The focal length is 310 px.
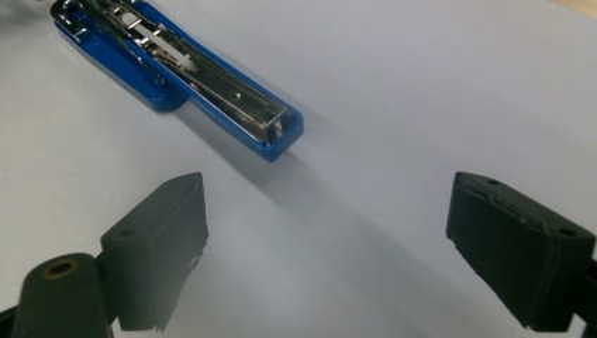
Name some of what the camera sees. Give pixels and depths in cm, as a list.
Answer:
- stapler (175,72): 15.6 cm

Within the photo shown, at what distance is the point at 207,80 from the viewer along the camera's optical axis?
0.484ft

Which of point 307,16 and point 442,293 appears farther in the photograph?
point 307,16

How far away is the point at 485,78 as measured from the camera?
6.92 inches

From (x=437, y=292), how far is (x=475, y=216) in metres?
0.058

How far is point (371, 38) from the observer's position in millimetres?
196

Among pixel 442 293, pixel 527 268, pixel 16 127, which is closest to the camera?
pixel 527 268

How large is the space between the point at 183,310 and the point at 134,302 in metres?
0.075

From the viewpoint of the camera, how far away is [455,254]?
5.24 inches

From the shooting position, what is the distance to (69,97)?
0.192m

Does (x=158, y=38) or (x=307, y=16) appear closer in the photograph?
(x=158, y=38)

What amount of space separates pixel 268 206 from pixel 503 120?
0.432 feet

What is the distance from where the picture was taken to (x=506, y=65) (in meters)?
0.179

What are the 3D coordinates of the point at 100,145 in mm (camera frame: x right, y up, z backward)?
(-112, 13, -173)

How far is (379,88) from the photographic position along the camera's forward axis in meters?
0.178

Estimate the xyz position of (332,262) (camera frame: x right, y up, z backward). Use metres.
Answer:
(0.016, -0.042, -0.136)

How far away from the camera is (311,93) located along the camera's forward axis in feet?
0.589

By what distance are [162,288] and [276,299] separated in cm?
7.2
